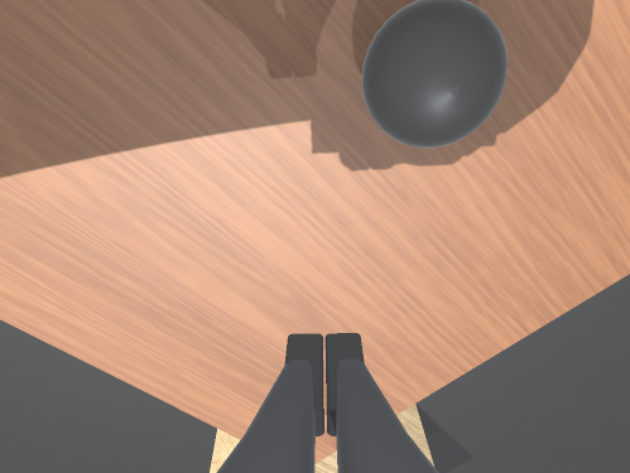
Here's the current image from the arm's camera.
(1) Give the depth of the spot at (404, 165) relative to the camera.
A. 416 mm
B. 212 mm
C. 108 mm
D. 55 mm
Solution: B
(2) Give the depth of the spot at (9, 447) relative to the camera.
A. 953 mm
B. 6683 mm
C. 3491 mm
D. 1824 mm
Solution: D
(3) Give the depth of the ball located at (434, 72) relative to the camera.
A. 137 mm
B. 85 mm
C. 53 mm
D. 33 mm
Solution: A
(4) Give the depth of the spot at (278, 122) relative to the camera.
A. 113 mm
B. 64 mm
C. 198 mm
Solution: C
(5) Give the depth of the spot at (125, 6) relative to the camera.
A. 170 mm
B. 520 mm
C. 297 mm
D. 909 mm
Solution: A
(6) Give the depth of the spot at (217, 96) relative to the camera.
A. 190 mm
B. 501 mm
C. 309 mm
D. 814 mm
Solution: A
(7) From the camera, how far is the spot at (119, 49)?
A. 114 mm
B. 178 mm
Solution: B
